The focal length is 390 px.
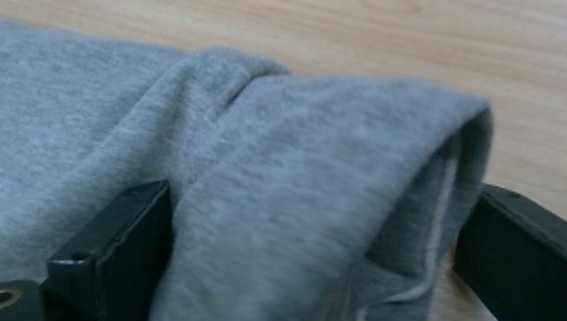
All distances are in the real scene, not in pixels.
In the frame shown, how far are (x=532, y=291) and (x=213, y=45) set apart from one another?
0.399 feet

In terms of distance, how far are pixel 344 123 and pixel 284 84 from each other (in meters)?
0.02

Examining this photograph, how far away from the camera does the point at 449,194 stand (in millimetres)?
81

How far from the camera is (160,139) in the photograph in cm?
9.2

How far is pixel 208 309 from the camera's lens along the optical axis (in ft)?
0.22

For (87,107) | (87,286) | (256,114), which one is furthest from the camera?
(87,107)

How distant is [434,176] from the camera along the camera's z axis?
0.258 feet

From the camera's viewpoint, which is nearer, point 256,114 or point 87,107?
point 256,114

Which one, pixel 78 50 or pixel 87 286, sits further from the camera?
pixel 78 50

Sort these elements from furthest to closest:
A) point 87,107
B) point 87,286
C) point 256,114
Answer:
1. point 87,107
2. point 256,114
3. point 87,286

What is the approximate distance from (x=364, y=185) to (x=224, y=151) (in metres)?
0.03

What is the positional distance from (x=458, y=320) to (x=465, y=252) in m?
0.03

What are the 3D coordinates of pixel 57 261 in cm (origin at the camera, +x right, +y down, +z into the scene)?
(-3.6, 1.6, 6.0)

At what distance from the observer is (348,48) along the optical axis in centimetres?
13.5

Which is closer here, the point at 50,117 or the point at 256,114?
the point at 256,114

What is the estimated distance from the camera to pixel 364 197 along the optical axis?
0.07 meters

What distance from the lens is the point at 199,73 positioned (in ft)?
0.30

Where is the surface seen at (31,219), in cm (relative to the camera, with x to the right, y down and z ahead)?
(-6.0, 1.4, 9.0)

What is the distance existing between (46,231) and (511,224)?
101 millimetres

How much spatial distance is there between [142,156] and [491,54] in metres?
0.11

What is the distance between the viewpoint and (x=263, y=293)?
0.06 metres

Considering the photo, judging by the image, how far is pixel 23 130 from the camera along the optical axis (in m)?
0.11

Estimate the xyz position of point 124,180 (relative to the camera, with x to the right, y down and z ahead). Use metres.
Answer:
(-0.037, 0.005, 0.091)
